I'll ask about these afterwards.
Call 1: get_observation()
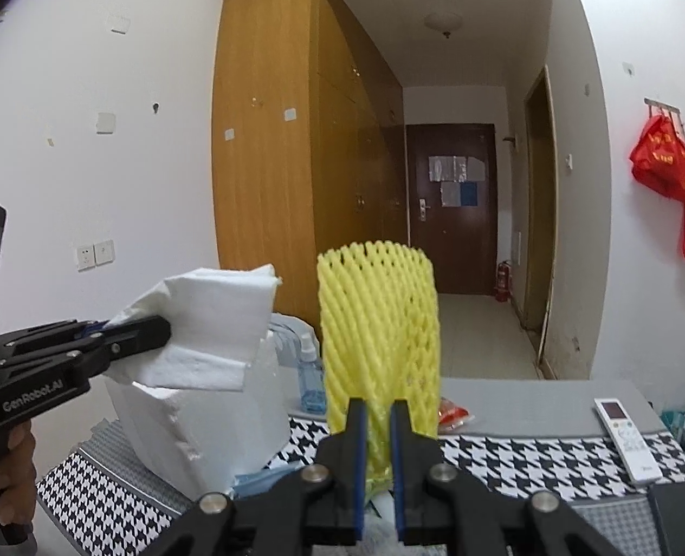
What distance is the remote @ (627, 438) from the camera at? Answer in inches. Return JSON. {"answer_in": 10.8}
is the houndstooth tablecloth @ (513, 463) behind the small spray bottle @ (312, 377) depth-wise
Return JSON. {"answer": false}
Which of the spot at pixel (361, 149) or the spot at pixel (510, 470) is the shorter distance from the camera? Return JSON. {"answer": "spot at pixel (510, 470)"}
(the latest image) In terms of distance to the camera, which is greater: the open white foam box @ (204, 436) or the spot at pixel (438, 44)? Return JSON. {"answer": "spot at pixel (438, 44)"}
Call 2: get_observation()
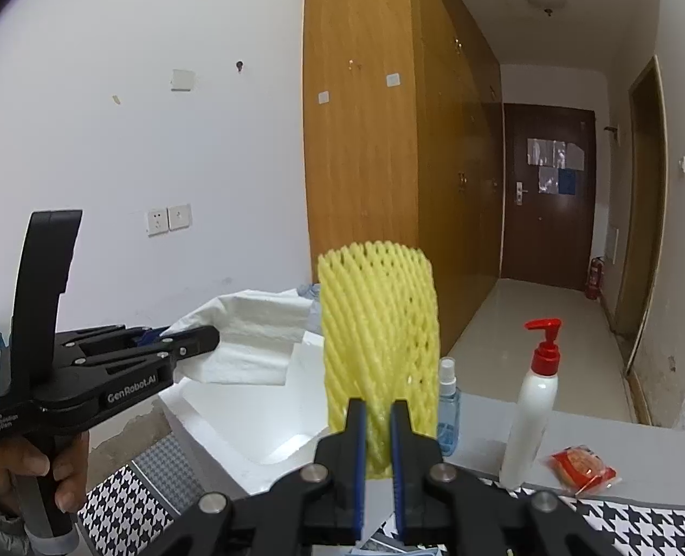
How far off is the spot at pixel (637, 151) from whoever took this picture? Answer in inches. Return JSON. {"answer_in": 62.7}
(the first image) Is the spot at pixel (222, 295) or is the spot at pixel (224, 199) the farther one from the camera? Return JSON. {"answer": "spot at pixel (224, 199)"}
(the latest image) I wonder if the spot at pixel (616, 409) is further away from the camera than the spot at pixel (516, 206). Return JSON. {"answer": false}
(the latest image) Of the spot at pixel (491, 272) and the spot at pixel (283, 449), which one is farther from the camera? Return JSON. {"answer": "spot at pixel (491, 272)"}
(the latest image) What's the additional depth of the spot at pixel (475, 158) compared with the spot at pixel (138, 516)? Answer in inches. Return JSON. {"answer_in": 72.5}
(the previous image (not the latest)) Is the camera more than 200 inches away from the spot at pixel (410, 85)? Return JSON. {"answer": false}
